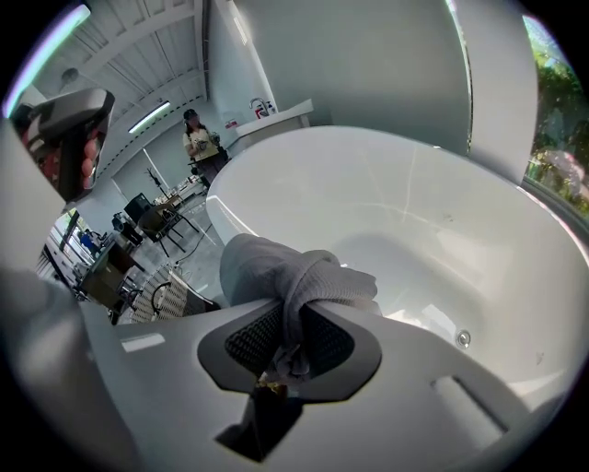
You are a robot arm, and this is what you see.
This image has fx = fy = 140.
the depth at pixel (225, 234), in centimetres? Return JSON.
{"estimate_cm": 24.2}
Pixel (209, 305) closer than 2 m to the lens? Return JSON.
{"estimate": true}
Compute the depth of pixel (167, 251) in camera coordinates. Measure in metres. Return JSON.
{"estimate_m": 1.727}
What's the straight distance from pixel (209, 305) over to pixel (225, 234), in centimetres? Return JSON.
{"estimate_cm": 93.3}
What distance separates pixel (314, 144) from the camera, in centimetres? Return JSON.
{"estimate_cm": 60.8}
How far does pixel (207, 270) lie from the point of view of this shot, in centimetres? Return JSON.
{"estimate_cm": 110.2}
